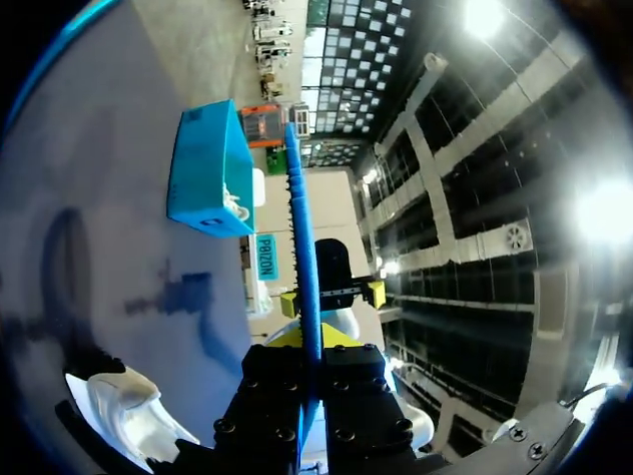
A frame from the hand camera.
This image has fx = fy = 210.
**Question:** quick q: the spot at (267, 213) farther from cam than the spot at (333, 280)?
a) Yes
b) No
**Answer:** a) Yes

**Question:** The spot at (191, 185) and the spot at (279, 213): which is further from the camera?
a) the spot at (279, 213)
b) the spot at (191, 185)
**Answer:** a) the spot at (279, 213)

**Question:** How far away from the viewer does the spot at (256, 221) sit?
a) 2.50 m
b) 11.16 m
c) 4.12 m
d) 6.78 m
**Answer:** a) 2.50 m

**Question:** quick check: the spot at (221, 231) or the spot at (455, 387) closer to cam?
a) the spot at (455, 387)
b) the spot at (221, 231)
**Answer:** b) the spot at (221, 231)

